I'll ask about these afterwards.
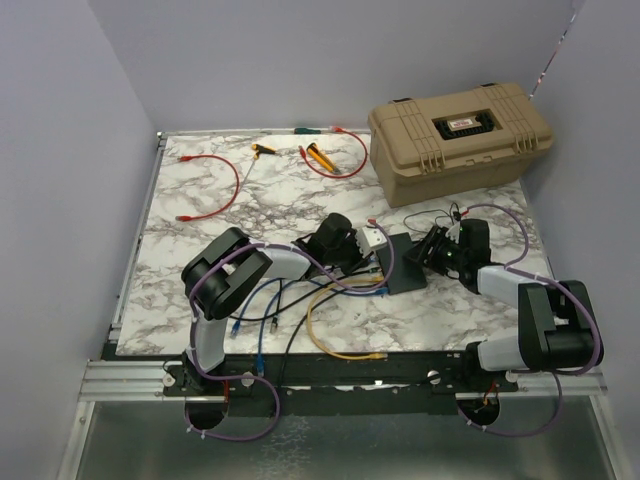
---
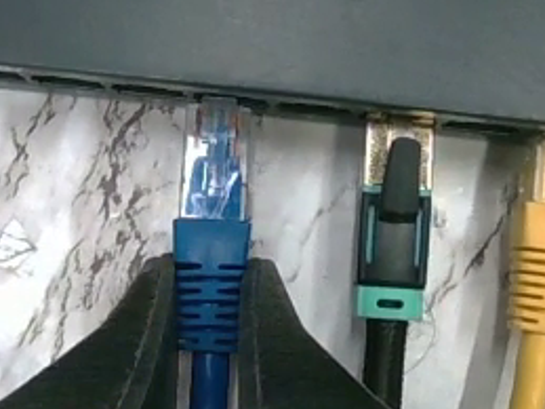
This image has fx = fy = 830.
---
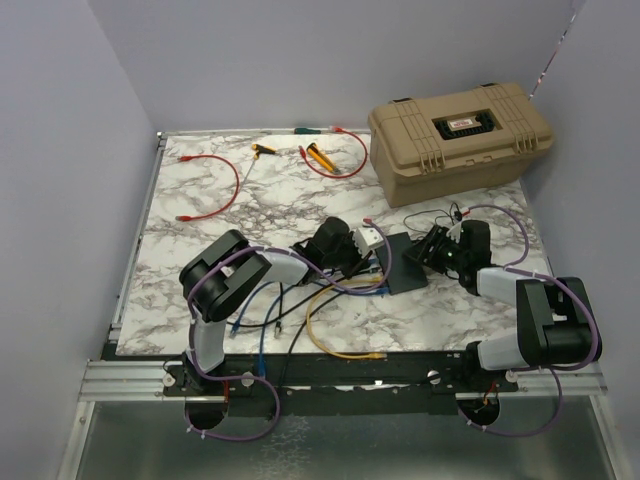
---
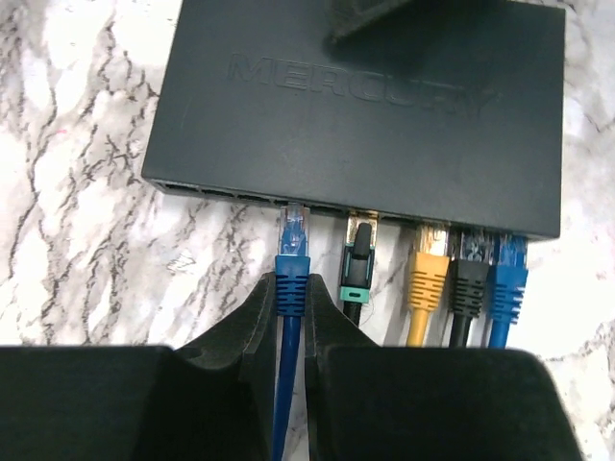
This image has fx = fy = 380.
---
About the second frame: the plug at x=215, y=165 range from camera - 14.2 centimeters.
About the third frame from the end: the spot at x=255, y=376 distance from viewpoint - 9.3 centimeters.
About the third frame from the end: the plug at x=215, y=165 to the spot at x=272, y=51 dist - 2.3 centimeters.
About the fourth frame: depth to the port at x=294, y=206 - 14.4 centimeters.
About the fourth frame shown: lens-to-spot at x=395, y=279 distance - 16.0 centimeters.
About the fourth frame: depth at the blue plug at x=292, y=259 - 13.8 centimeters.
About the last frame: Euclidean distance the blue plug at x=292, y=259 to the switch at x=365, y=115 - 6.2 centimeters.
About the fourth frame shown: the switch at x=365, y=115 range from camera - 14.5 centimeters.
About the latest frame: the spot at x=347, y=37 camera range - 15.0 centimeters.
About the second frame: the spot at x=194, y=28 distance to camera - 13.2 centimeters.
